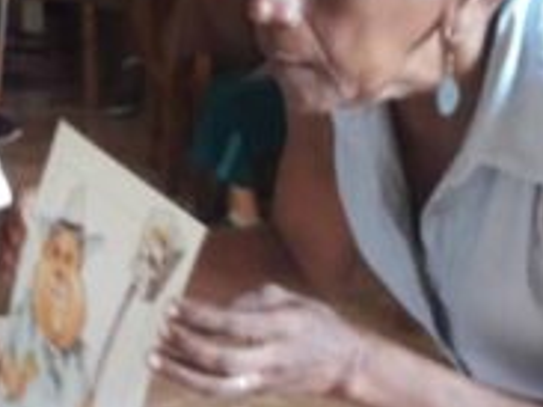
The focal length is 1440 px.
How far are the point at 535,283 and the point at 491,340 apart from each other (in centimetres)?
8

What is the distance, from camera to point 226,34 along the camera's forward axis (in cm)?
427

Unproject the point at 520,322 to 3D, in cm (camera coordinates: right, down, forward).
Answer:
(17, 8, 100)

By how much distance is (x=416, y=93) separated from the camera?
99 centimetres

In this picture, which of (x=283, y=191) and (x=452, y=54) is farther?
(x=283, y=191)

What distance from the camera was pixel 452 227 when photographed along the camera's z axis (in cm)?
103

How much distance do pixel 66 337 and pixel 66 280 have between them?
0.04 meters

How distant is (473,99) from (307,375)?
27 centimetres

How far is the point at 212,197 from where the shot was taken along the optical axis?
4.40 meters

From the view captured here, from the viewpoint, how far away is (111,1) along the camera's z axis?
5590 mm

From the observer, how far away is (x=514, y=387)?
1038mm

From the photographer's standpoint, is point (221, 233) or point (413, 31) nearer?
point (413, 31)

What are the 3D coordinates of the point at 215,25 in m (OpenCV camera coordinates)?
(-0.17, -0.53, 4.27)

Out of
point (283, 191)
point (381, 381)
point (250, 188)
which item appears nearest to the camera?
point (381, 381)

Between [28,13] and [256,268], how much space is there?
218 inches

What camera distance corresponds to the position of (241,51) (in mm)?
4295

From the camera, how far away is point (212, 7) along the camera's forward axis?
13.9 feet

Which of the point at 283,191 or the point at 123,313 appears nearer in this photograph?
the point at 123,313

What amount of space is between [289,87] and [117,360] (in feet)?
0.68

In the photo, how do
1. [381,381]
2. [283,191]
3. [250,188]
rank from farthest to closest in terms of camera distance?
1. [250,188]
2. [283,191]
3. [381,381]

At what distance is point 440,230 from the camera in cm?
105

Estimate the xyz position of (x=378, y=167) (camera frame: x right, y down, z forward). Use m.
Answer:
(0.08, -0.03, 1.11)

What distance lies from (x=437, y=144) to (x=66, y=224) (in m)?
0.28
